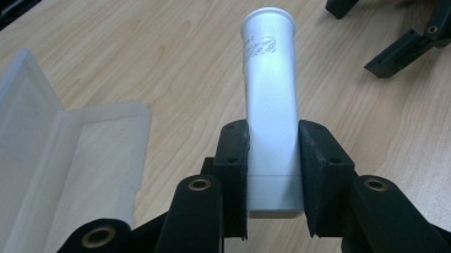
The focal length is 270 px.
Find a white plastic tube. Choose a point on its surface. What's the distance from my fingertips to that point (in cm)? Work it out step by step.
Where the fingertips would meet: pixel (270, 152), depth ≈ 11.4 cm
White plastic tube: pixel (275, 198), depth ≈ 9.1 cm
Ahead = object depth − fingertip depth = 9.1 − 11.4 = -2.3 cm
Right of the fingertips ≈ 0.0 cm
Down from the fingertips ≈ 1.4 cm
Straight-line distance = √(ahead² + right² + down²) = √((-2.3)² + 0.0² + 1.4²) = 2.7 cm
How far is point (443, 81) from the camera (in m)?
0.205
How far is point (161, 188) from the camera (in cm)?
19.8
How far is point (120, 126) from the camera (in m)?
0.235
